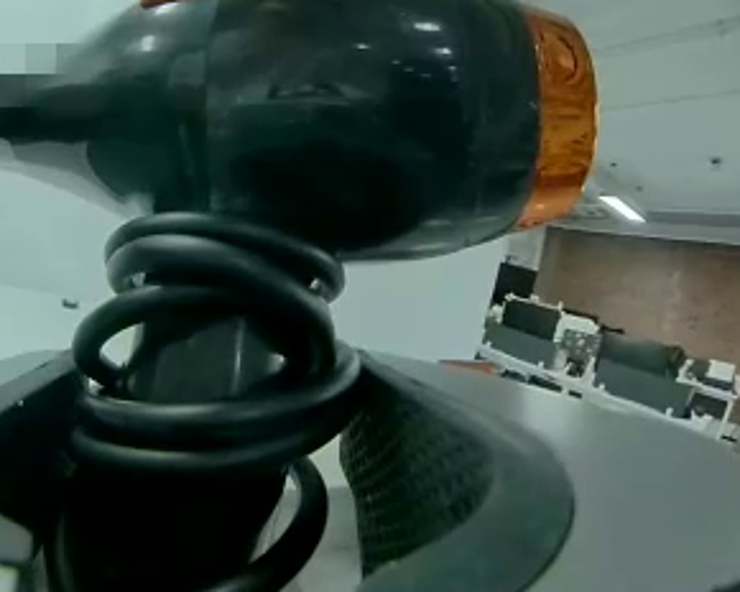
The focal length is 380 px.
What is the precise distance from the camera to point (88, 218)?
0.908 meters

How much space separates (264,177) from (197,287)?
0.031 m

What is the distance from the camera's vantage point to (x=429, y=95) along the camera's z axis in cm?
9.0

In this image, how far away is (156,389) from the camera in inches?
3.62

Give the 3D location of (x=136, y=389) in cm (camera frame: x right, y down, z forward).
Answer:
(-5.8, 2.8, 9.2)

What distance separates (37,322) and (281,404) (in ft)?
3.159

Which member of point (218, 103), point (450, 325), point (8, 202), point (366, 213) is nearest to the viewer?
point (218, 103)

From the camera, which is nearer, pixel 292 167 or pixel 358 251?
pixel 292 167

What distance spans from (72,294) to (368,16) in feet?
4.010

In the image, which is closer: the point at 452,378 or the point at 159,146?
the point at 159,146

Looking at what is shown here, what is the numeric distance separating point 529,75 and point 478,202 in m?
0.038

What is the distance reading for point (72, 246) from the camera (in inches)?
35.53

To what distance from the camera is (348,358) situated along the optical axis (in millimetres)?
113

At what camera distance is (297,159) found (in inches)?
3.50

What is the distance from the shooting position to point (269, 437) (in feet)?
0.300

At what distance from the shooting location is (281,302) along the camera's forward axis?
0.303 ft

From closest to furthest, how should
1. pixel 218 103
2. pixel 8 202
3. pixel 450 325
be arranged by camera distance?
pixel 218 103
pixel 8 202
pixel 450 325

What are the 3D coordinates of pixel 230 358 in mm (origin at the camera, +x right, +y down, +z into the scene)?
(-33, 17, 94)

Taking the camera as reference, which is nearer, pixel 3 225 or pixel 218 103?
pixel 218 103

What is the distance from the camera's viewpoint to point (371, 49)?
83 millimetres

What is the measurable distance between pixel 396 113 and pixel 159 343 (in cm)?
8.2

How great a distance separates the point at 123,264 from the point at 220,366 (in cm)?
3.6

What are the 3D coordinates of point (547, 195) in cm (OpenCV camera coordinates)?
(5.5, -2.8, 12.1)
